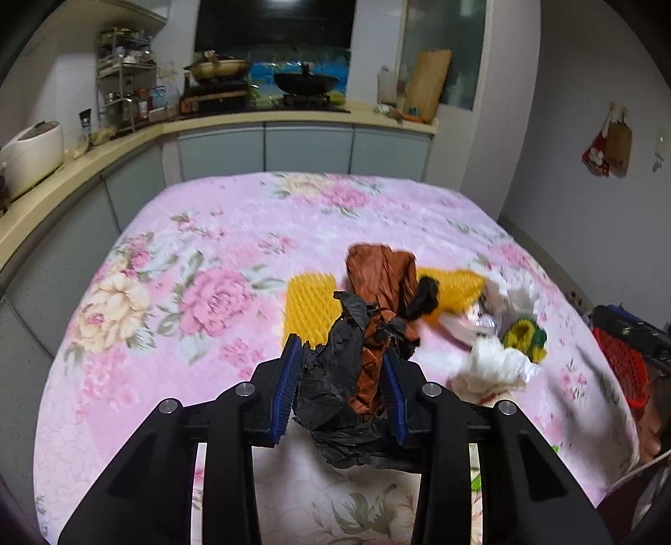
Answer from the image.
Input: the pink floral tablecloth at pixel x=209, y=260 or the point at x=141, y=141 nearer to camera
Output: The pink floral tablecloth at pixel x=209, y=260
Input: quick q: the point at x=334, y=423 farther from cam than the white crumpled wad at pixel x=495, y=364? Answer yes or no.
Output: No
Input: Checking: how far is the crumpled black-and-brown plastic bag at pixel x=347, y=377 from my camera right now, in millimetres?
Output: Around 92 millimetres
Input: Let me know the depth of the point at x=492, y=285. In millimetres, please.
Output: Around 199 millimetres
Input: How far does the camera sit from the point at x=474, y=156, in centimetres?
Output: Around 82.7 centimetres
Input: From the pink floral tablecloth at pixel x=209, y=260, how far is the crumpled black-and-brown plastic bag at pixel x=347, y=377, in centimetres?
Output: Around 22.6 centimetres
